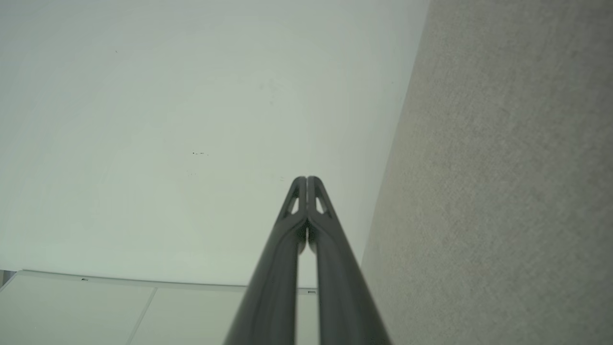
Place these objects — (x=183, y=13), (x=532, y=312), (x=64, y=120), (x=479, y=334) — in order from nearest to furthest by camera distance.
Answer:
(x=532, y=312), (x=479, y=334), (x=183, y=13), (x=64, y=120)

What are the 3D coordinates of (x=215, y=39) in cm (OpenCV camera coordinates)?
(-19.2, -27.8, 48.5)

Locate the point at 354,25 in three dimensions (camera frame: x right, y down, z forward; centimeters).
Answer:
(9.9, -29.5, 46.7)

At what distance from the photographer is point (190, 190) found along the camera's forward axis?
0.633m

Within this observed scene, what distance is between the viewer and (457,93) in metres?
0.207

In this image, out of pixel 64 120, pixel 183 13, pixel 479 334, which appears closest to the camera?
pixel 479 334

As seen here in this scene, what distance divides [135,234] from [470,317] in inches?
33.03

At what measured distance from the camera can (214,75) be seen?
0.510 m

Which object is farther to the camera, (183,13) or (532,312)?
(183,13)

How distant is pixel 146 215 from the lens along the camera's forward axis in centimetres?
66.9

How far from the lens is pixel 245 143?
0.573 m

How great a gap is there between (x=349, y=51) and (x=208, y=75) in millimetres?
311

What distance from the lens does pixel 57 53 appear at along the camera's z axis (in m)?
0.491

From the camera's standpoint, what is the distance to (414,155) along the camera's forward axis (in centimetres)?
29.1

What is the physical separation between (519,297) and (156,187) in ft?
2.400

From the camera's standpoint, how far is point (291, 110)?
0.537m

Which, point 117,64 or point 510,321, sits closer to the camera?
point 510,321

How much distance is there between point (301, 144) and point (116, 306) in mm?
813

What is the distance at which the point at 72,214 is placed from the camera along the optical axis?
0.671m

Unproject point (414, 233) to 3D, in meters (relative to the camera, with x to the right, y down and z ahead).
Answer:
(0.134, 0.078, 0.286)

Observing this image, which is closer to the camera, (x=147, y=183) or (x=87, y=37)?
(x=87, y=37)

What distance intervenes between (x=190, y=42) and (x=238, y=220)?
0.463 m

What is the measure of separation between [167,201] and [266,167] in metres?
0.307
